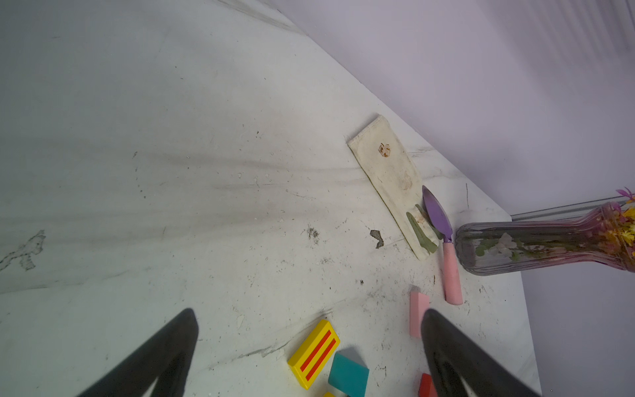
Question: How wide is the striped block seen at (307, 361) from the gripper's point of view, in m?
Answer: approx. 0.032 m

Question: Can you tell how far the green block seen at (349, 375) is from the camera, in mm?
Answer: approx. 253 mm

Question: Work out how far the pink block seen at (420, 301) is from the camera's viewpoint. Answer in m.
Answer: approx. 0.348 m

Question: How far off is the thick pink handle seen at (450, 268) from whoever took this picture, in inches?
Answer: approx. 15.9 in

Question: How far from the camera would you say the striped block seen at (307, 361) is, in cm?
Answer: approx. 23.2 cm

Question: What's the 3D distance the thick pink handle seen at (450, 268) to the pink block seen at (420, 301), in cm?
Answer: approx. 10.4 cm

